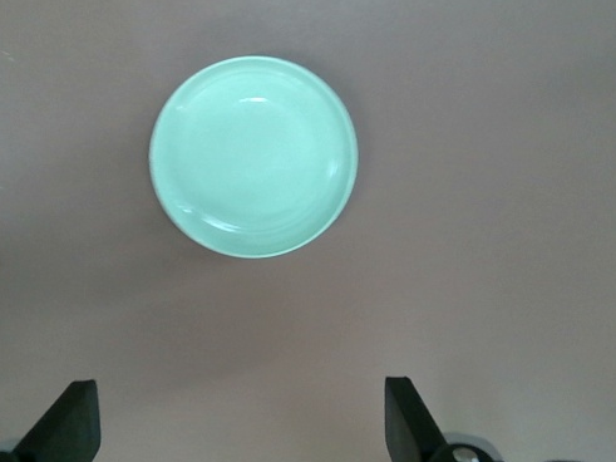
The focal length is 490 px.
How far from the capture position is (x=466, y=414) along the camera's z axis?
630mm

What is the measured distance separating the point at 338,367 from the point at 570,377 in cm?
29.2

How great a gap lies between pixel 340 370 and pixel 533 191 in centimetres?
29.6

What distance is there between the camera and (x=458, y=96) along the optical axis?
49.1 cm

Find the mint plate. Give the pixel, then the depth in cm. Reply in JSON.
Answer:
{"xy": [254, 156], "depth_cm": 48.4}

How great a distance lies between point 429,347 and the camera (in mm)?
589

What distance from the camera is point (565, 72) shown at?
0.495 m

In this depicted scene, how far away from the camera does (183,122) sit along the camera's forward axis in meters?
0.461

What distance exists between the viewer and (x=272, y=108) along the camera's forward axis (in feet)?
1.540

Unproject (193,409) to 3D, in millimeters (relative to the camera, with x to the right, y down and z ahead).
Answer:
(-138, 215, 583)

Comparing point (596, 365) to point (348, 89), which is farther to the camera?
point (596, 365)

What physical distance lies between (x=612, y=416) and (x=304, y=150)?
0.533 metres

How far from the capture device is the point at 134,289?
1.710 ft

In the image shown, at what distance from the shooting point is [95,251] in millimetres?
502

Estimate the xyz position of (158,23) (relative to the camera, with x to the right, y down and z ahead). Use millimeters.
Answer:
(-139, -194, 434)

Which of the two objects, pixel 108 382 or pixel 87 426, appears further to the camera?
pixel 108 382

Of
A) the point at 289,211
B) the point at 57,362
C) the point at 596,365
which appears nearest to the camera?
the point at 289,211

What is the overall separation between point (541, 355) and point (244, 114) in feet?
1.498
